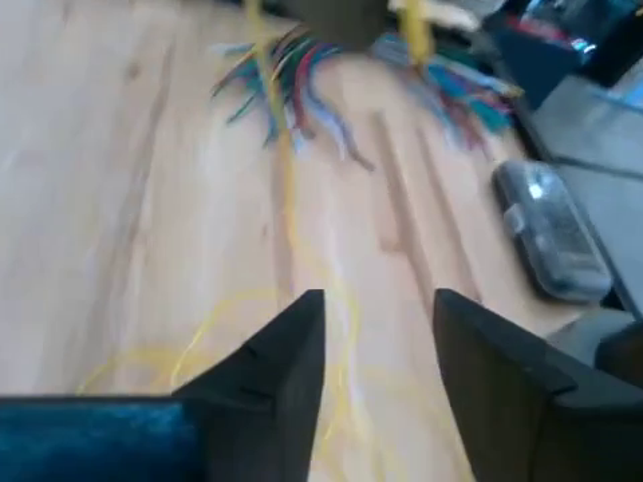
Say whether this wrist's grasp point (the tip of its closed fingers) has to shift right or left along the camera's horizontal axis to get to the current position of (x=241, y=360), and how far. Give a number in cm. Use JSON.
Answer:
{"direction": "left", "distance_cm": 2.8}

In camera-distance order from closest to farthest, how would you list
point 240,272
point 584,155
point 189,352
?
point 189,352, point 240,272, point 584,155

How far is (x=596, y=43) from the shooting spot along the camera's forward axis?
2502 millimetres

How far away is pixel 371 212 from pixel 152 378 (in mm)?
210

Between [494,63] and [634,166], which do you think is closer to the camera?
[494,63]

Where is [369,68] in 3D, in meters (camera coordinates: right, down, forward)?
(0.055, -0.198, 0.496)

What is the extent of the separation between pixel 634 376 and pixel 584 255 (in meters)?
0.145

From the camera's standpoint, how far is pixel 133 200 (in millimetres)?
305

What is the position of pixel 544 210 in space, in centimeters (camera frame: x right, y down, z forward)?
(20.6, -2.8, 39.2)

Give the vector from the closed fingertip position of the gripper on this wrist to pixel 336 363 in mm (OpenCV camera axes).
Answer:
(-5, 62, 174)

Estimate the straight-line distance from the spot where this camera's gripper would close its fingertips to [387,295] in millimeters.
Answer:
221

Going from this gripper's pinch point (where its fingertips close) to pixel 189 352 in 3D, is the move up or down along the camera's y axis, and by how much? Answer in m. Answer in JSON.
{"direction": "down", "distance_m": 0.048}

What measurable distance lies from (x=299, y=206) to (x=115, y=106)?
16.5 centimetres

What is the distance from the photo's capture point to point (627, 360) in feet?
0.866

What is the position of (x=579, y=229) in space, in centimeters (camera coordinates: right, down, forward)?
(24.0, -1.1, 39.2)

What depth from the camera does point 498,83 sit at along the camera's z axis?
53.1cm

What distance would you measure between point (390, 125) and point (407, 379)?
265mm

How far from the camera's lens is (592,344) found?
0.292 meters

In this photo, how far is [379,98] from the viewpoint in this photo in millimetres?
469

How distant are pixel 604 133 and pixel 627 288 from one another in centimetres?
241.9

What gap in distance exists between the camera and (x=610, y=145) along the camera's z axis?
227.0 cm

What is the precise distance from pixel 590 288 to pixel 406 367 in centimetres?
18.8

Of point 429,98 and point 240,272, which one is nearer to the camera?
point 240,272

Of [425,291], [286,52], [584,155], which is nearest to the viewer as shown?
[425,291]

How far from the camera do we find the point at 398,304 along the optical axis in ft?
1.060

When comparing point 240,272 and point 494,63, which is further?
point 494,63

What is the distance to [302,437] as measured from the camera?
74 millimetres
